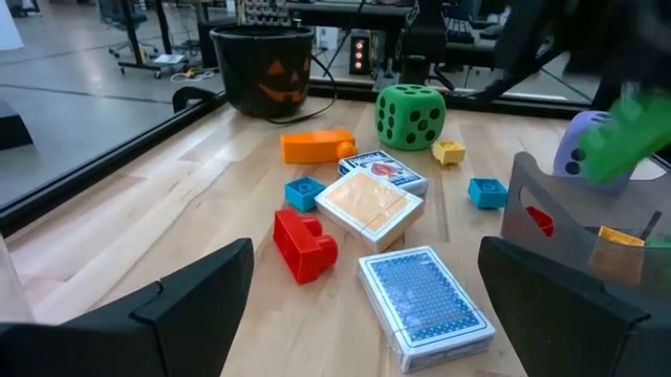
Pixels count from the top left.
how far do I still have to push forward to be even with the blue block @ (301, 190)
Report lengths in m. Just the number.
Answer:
0.246
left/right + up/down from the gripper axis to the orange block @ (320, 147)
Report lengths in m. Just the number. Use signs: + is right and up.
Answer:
-0.036, -0.045
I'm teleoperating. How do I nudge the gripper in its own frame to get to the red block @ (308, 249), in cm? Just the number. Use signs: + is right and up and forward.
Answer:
-3.5, -8.2, 14.5
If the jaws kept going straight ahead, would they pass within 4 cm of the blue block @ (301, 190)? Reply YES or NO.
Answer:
NO
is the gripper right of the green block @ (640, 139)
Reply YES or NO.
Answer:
NO
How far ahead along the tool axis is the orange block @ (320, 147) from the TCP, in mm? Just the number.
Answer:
354
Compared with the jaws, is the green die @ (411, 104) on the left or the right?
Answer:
right
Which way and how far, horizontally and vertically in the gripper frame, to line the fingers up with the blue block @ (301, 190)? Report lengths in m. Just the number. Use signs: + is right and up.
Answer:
-0.051, -0.067
